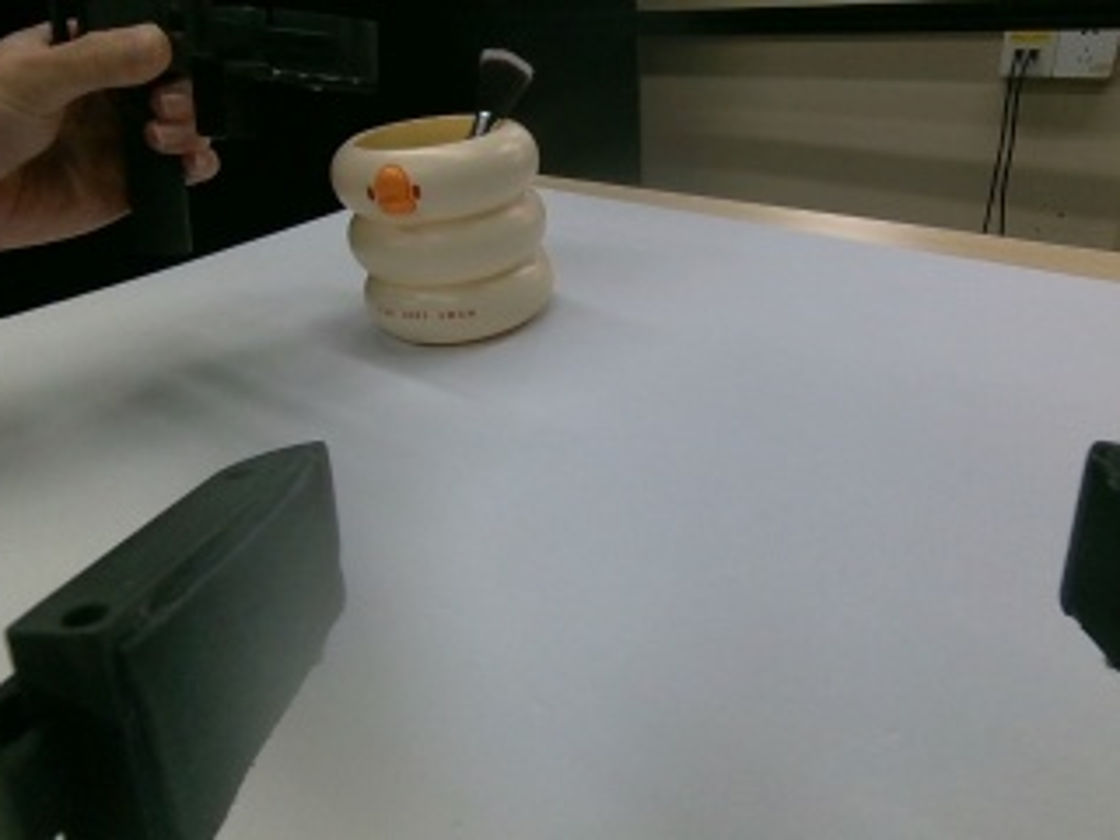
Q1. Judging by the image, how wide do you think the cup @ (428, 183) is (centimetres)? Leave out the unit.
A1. 9.5

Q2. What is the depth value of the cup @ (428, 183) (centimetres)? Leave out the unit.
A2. 34.4

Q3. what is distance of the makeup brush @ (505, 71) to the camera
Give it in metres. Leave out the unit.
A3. 0.382

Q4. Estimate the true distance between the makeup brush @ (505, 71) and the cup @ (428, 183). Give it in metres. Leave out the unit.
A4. 0.083

